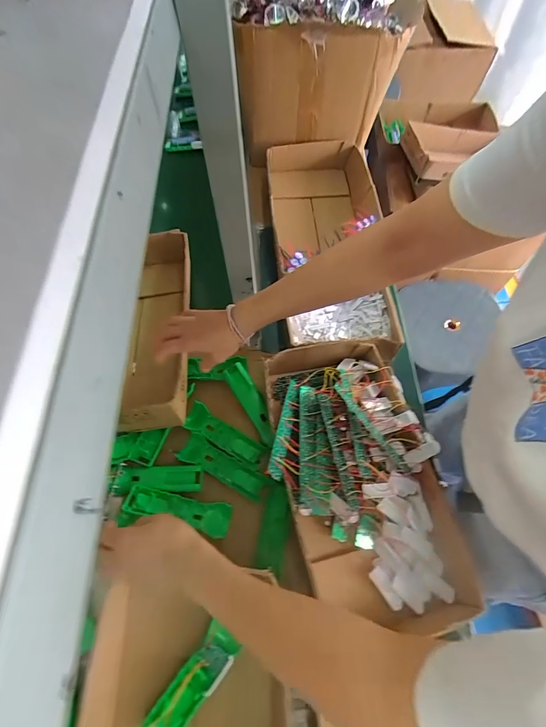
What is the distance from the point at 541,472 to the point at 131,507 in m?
0.525

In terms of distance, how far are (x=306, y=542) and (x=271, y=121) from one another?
89.6cm

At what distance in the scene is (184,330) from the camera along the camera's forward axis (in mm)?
504

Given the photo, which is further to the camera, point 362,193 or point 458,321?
point 458,321

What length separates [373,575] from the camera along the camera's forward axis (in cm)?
50.3

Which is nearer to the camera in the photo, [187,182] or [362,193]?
[362,193]

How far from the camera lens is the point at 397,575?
50.4 cm

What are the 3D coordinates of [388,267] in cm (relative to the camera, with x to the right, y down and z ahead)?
(13.6, -11.4, 41.4)

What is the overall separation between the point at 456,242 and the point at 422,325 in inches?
29.69

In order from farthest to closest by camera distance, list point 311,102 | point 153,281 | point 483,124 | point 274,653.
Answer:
point 483,124, point 311,102, point 153,281, point 274,653

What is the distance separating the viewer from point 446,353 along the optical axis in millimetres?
1085

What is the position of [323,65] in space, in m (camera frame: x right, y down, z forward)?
(0.110, -0.648, 0.756)

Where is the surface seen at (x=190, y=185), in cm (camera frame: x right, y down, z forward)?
(-26.2, -56.5, 109.5)

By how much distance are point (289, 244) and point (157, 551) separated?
67.3 cm

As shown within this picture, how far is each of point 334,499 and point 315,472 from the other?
0.150 ft

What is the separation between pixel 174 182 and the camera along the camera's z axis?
1.073 meters

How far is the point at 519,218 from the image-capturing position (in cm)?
29.6

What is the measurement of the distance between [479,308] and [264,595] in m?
1.041

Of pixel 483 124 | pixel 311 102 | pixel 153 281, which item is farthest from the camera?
pixel 483 124

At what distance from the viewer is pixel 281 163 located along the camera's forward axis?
2.971 ft

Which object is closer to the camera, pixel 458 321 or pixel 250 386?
pixel 250 386

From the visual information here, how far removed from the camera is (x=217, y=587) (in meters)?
0.342

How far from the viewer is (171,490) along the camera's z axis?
0.556 m
